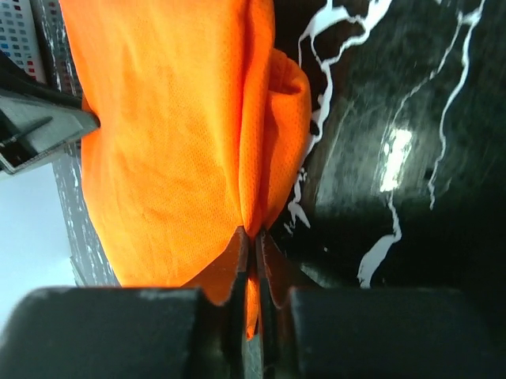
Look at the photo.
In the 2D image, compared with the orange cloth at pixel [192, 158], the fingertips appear lower.
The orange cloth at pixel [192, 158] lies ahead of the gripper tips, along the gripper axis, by 4.9 centimetres.
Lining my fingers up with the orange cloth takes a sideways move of 3.5 centimetres left.
